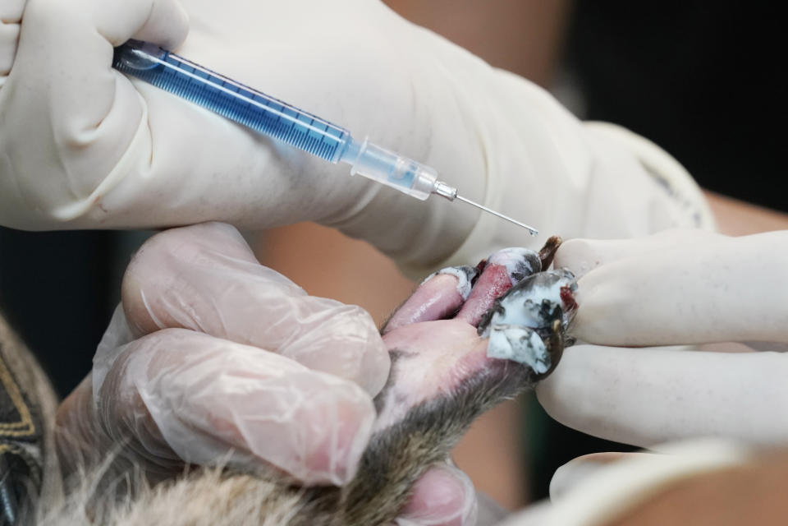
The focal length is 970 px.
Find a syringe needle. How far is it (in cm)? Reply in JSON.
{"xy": [500, 215], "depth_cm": 21.3}
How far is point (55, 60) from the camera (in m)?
0.180
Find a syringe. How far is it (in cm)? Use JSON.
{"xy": [283, 122], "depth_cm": 20.5}
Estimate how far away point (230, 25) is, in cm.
22.0
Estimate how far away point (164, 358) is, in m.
0.180
